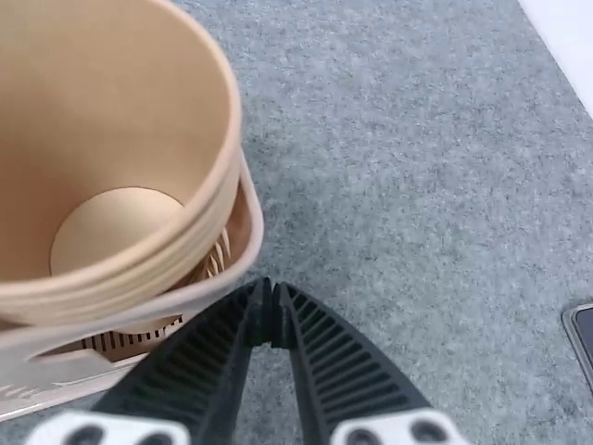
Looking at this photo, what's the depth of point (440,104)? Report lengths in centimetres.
Around 37.0 cm.
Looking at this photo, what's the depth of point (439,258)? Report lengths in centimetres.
Around 30.7 cm.
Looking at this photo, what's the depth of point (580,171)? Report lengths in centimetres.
Around 37.5 cm.
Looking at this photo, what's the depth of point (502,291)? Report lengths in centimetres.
Around 30.7 cm.
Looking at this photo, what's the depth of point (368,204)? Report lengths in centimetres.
Around 31.2 cm.
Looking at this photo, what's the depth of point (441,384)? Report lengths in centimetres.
Around 26.9 cm.
